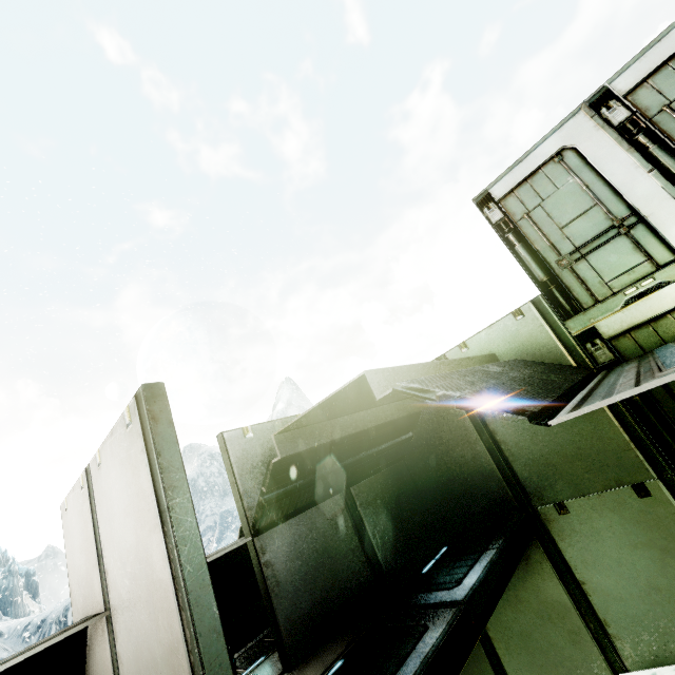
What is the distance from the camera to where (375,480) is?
19.2 feet

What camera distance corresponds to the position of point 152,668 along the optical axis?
2.30 m

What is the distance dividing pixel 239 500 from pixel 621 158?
6570 mm

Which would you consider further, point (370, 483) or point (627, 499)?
point (370, 483)

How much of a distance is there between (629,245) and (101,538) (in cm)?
681

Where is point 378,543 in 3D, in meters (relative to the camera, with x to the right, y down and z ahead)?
(0.62, 3.16, 5.17)

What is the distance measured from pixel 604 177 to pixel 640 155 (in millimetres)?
392

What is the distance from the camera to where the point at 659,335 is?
4.18 meters

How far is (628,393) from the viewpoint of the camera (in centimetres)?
175

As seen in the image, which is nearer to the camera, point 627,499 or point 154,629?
point 154,629

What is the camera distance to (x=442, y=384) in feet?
8.95

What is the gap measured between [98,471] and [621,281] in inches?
253

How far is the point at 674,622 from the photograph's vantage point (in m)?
4.10

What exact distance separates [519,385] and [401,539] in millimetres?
3924

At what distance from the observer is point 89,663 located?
3.48 m

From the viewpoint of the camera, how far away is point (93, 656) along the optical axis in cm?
336

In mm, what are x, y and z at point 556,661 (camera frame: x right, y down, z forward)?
(3189, 4726, 4918)

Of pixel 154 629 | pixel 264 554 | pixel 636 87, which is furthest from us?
pixel 636 87

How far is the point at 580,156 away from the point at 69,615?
1318 inches

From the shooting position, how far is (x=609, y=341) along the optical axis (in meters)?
4.51

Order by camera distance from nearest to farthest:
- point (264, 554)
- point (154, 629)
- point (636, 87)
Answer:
point (154, 629)
point (264, 554)
point (636, 87)

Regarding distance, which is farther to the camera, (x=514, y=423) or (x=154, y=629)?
(x=514, y=423)

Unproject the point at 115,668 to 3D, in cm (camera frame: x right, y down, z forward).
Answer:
(-189, 281, 287)
